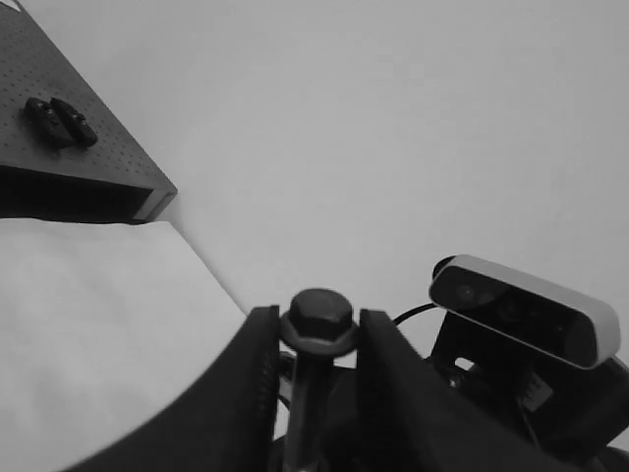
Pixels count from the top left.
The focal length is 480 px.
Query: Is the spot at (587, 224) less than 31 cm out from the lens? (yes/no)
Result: no
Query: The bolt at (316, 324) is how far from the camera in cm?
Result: The camera is 11.3 cm from the bolt at (316, 324).
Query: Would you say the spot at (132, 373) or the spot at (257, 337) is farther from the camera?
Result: Looks like the spot at (132, 373).
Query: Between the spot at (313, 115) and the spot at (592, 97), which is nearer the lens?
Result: the spot at (592, 97)
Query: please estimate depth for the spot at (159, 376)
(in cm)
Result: Close to 56.6 cm.
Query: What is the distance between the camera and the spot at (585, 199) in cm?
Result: 63.9 cm, roughly.
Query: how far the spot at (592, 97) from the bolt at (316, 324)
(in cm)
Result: Looks like 65.9 cm.
